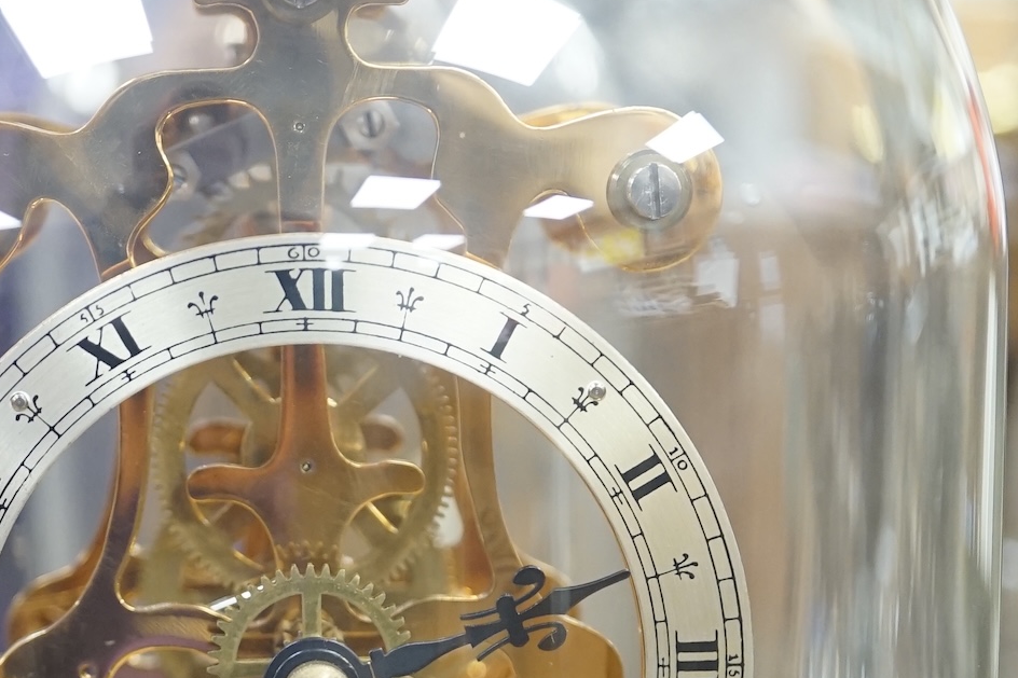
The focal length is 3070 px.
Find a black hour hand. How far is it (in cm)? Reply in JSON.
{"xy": [497, 625], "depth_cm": 41.1}
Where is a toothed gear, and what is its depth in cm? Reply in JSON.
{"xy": [263, 440], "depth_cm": 43.3}
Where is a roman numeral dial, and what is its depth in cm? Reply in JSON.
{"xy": [406, 646], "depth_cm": 40.4}
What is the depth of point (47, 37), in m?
0.406
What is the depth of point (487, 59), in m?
0.408
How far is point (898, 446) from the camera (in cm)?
43.9
